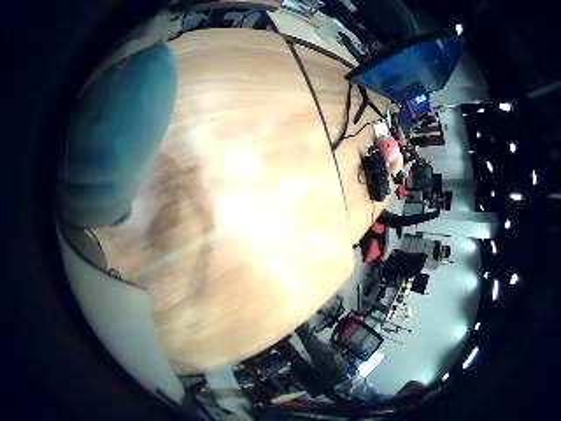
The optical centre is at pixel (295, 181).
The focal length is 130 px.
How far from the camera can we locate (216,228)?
16.4 centimetres

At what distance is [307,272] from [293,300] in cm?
7.3

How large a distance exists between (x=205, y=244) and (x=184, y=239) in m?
0.031

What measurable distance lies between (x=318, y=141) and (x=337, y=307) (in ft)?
7.593

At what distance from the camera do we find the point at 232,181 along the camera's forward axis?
0.177 metres

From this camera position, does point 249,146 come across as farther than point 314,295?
No

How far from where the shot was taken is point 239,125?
17.9cm

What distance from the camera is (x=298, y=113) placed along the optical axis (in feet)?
0.786

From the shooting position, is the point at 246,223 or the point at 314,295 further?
the point at 314,295

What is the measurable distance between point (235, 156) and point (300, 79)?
242 millimetres

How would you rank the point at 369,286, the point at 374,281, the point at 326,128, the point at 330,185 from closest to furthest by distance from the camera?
1. the point at 330,185
2. the point at 326,128
3. the point at 369,286
4. the point at 374,281

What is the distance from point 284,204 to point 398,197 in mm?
2203

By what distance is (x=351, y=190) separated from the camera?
41.2 cm

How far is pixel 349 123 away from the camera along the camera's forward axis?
0.419 metres

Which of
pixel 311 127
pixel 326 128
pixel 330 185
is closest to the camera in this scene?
pixel 311 127

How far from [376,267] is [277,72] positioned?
10.741 feet

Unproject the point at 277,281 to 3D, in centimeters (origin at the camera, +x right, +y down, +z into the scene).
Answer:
(-2.6, 16.6, 21.5)

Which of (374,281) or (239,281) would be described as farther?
(374,281)

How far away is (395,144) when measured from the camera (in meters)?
0.462

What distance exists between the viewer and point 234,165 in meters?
0.178

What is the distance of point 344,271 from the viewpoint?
33.0 centimetres

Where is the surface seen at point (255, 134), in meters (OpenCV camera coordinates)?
(-0.059, -0.093, 0.193)

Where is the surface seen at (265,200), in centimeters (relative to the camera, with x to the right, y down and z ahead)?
(-4.2, 1.4, 20.5)
